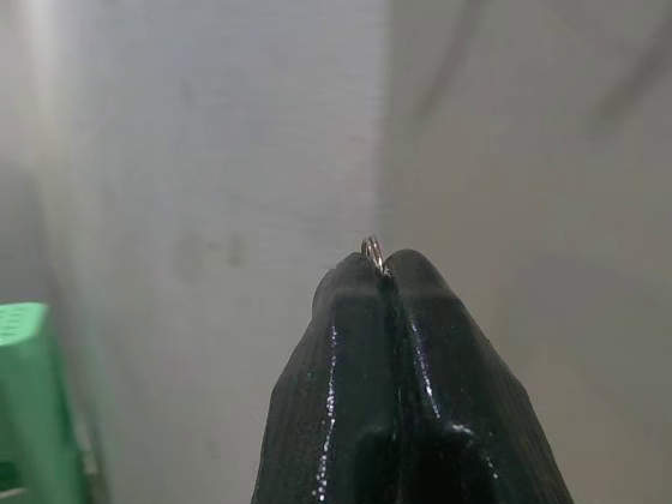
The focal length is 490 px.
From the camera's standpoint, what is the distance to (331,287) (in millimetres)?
82

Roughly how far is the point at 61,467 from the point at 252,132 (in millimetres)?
899

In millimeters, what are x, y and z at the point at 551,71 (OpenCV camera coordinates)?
(62, -52, 137)

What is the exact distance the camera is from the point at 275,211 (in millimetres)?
287

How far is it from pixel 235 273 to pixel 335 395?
0.954 feet

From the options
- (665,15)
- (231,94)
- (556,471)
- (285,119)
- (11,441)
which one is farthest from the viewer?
(11,441)

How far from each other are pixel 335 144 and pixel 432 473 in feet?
0.620

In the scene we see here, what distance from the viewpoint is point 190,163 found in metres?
0.394

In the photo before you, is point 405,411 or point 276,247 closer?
point 405,411

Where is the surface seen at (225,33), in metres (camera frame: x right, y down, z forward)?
(-0.074, -0.145, 0.317)

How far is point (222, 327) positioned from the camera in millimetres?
370

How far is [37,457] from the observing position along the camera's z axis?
0.861m

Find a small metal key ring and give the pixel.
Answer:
[372,251]

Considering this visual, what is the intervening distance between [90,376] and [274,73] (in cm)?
91.6

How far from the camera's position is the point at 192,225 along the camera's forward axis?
0.403 m

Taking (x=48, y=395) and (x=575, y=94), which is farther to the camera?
(x=48, y=395)

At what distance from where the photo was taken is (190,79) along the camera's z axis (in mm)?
375

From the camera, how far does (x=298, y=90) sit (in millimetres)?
252
